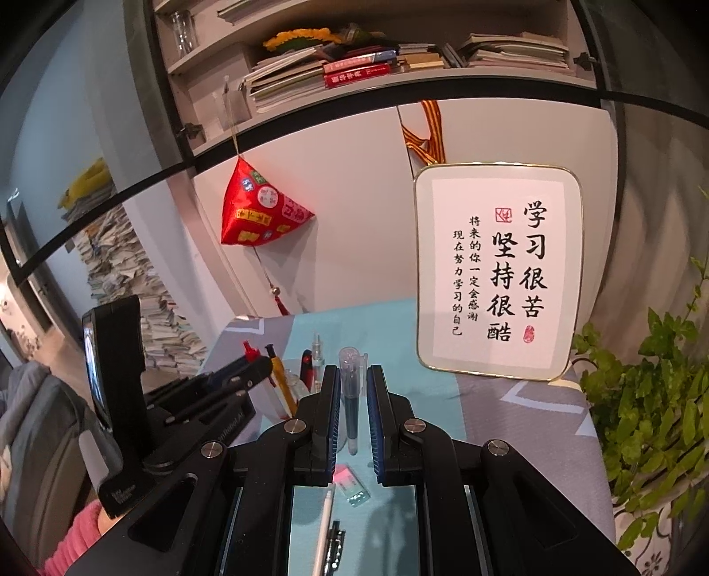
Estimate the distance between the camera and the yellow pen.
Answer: 0.238 m.
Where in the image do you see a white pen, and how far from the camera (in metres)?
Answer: (326, 523), 0.201 m
